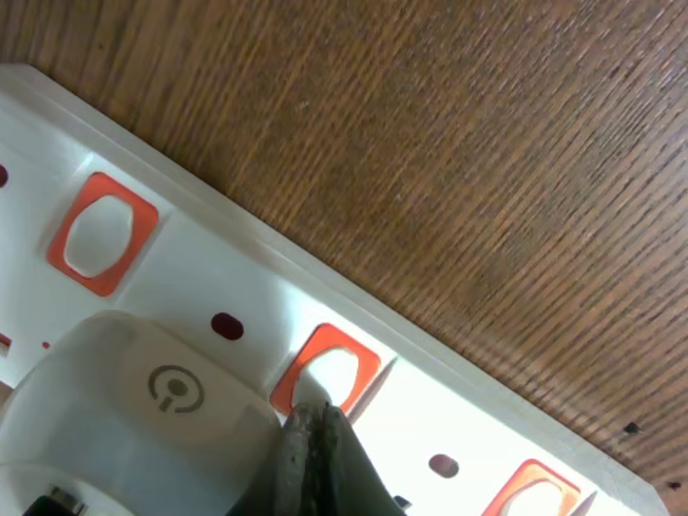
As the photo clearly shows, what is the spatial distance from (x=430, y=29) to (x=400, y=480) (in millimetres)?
96

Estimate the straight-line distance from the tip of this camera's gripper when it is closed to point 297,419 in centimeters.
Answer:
1.2

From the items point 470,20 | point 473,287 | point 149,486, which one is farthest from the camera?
point 473,287

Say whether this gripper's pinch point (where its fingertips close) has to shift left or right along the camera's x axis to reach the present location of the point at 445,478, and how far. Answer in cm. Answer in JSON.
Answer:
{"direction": "right", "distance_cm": 2.7}

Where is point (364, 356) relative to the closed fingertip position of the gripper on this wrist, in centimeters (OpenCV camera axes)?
(0.9, -1.4, 0.3)

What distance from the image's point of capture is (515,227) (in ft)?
0.34

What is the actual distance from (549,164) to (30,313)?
11.6 cm

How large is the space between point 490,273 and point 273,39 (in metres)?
0.07

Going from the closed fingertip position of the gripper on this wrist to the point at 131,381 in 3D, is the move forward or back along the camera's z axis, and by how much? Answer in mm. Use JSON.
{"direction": "back", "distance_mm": 19}

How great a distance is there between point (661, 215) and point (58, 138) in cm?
12.3

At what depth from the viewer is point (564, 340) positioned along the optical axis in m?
0.11

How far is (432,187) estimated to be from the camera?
4.11 inches

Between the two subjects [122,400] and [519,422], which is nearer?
[122,400]

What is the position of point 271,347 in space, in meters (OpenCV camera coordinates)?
(-0.015, 0.019, 0.097)

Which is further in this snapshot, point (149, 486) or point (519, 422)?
point (519, 422)

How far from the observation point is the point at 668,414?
118 millimetres

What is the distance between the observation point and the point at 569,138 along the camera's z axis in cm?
9.6

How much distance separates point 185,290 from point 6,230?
39 millimetres

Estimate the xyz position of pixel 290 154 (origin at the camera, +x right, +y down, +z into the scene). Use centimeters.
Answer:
(-1.2, -2.4, 10.5)

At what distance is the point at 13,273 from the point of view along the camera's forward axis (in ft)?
0.31

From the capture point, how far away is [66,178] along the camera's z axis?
8.8 cm

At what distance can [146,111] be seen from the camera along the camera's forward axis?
105 millimetres

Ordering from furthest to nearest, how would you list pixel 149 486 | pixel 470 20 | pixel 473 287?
pixel 473 287
pixel 470 20
pixel 149 486

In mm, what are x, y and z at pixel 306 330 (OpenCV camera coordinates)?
(-8, 15, 96)

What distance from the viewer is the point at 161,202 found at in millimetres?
91

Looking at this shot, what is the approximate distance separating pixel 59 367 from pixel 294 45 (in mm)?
76

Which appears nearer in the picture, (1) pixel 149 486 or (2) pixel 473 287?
(1) pixel 149 486
